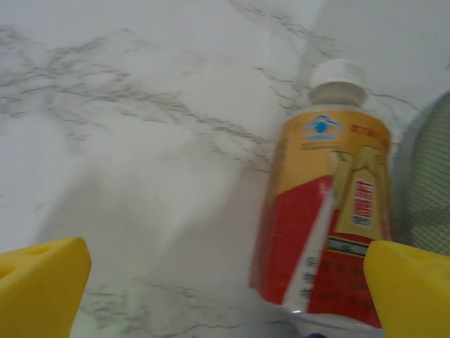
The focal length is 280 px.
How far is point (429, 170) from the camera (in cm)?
16.0
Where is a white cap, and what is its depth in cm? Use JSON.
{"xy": [335, 70], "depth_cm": 15.1}
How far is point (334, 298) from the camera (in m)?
0.107
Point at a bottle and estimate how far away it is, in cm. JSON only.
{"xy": [325, 208], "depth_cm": 11.6}
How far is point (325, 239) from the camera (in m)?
0.113
